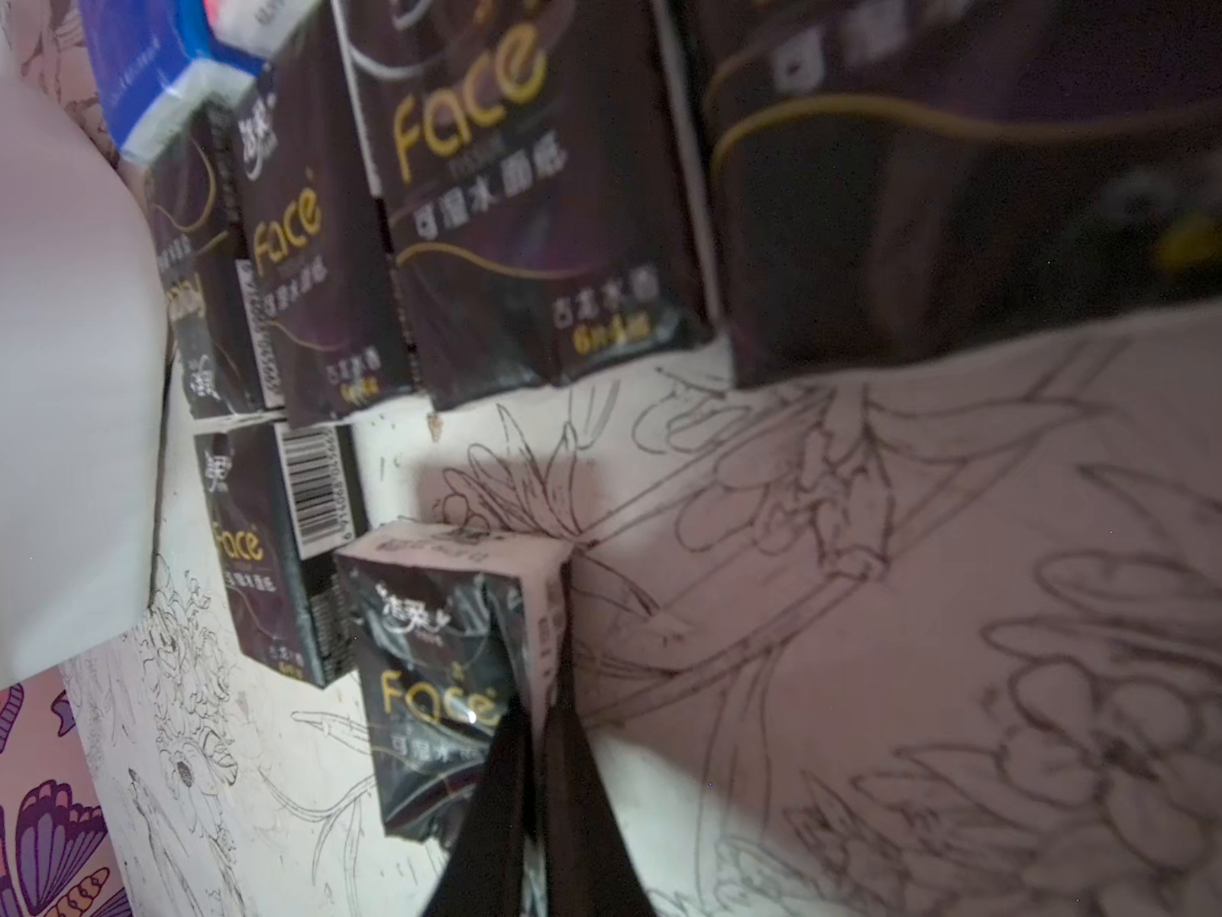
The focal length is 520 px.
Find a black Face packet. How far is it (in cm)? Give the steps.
Position in the image: (282, 488)
Edge pixels: (269, 424), (315, 684)
Apparent size = sqrt((315 - 269)**2 + (684 - 424)**2) = 264 px
Physical size ~ 5.9 cm
Depth = focal length * physical size / apparent size = 520 * 5.9 / 264 = 11.6 cm
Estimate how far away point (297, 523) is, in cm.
12.2
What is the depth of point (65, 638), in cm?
23.4
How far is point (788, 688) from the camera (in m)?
0.078
